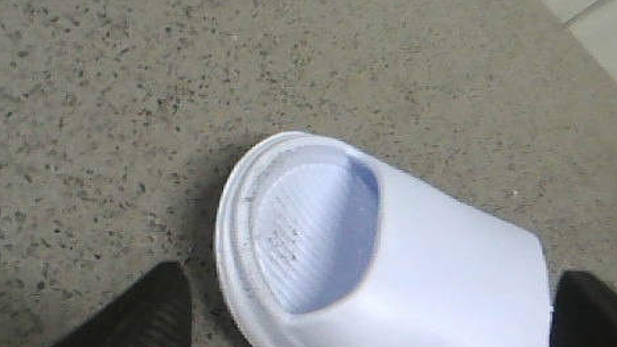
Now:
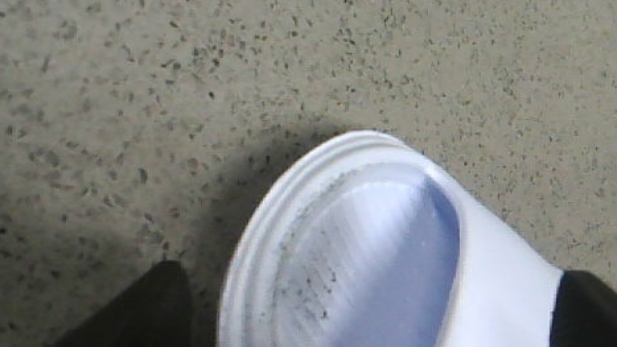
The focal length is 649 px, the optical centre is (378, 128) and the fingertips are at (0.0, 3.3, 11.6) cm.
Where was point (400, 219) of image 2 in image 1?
[339, 193]
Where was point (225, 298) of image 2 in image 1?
[216, 244]
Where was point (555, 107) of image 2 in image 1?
[453, 107]
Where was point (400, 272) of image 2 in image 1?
[348, 230]
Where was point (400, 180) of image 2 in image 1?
[330, 161]
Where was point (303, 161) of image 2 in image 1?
[250, 151]
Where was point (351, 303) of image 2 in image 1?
[312, 250]
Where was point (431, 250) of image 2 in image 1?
[369, 212]
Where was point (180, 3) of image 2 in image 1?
[141, 71]
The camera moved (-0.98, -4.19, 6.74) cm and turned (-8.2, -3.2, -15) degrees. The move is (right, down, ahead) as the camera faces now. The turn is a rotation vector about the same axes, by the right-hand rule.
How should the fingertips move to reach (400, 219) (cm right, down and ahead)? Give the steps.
Match in image 1: (339, 193)
Lens distortion: small
Without the rotation = (339, 193) rotated by (8.2, 3.2, 15) degrees = (372, 93)
Parallax in y = 93 - 219 = -126 px
Pixels from centre = 93 - 128 = -35 px
Depth = (focal length * move down - pixels from centre * move ahead) / parallax = (649 * (-4.19) - (-35) * 6.74) / (-126) = (-2719.31 - (-235.9)) / (-126) = -2483.41 / (-126) = 19.7 cm
Right of the camera = (x - centre x) * depth / focal length = (400 - 378) * 19.7 / 649 = 0.7 cm
Down from the camera = (y - centre y) * depth / focal length = (219 - 128) * 19.7 / 649 = 2.8 cm
From the fingertips = (right, down, depth) - fingertips = (0.7, 2.8, 19.7) - (0.0, 3.3, 11.6) = (0.7, -0.5, 8.1) cm
Between the fingers? no
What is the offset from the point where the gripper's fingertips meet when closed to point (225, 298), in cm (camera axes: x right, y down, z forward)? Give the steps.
Match in image 1: (216, 244)
Lens distortion: small
Without the rotation = (216, 244) rotated by (8.2, 3.2, 15) degrees = (243, 110)
Parallax in y = 110 - 298 = -188 px
Pixels from centre = 110 - 128 = -18 px
Depth = (focal length * move down - pixels from centre * move ahead) / parallax = (649 * (-4.19) - (-18) * 6.74) / (-188) = (-2719.31 - (-121.32)) / (-188) = -2597.99 / (-188) = 13.8 cm
Right of the camera = (x - centre x) * depth / focal length = (225 - 378) * 13.8 / 649 = -3.3 cm
Down from the camera = (y - centre y) * depth / focal length = (298 - 128) * 13.8 / 649 = 3.6 cm
From the fingertips = (right, down, depth) - fingertips = (-3.3, 3.6, 13.8) - (0.0, 3.3, 11.6) = (-3.3, 0.3, 2.2) cm
Between the fingers? no
